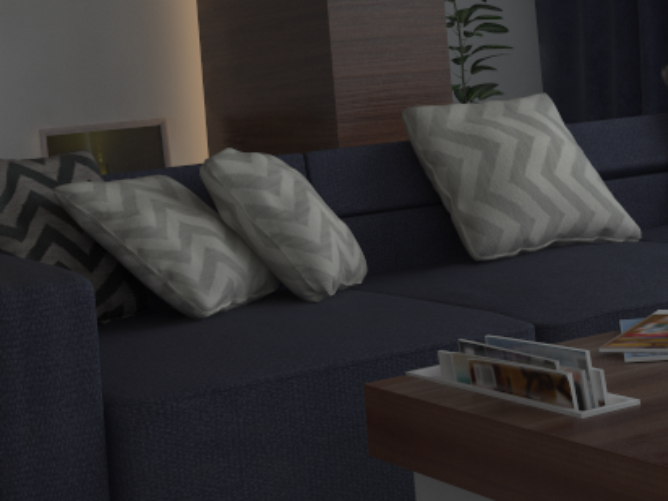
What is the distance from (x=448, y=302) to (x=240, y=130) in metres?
2.38

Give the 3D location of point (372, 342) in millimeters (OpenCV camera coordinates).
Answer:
(68, 159, 2605)

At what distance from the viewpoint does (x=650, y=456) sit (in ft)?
5.20

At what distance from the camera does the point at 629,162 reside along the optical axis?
3968mm

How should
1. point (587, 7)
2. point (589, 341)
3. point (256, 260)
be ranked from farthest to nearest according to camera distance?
point (587, 7) → point (256, 260) → point (589, 341)

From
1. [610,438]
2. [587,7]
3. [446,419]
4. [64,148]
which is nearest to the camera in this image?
[610,438]

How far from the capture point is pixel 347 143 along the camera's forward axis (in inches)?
183

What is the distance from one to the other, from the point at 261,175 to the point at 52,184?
1.44 feet

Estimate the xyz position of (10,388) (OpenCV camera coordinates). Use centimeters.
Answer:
(-50, 21, 229)

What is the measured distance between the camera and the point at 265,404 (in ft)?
8.02

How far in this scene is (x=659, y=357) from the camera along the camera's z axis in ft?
6.73

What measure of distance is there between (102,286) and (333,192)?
72 centimetres

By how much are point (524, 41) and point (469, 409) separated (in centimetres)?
455

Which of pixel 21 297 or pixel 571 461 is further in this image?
pixel 21 297

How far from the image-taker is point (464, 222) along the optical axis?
3.43 m

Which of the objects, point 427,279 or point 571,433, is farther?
point 427,279

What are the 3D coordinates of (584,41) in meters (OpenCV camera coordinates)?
(1.06, -0.87, 5.96)

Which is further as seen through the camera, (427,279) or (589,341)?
(427,279)

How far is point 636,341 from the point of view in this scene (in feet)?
7.02

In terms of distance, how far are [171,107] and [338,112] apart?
3.83 feet

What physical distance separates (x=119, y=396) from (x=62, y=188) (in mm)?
677

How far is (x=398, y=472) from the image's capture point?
2.57 metres

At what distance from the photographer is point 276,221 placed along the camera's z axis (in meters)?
3.06
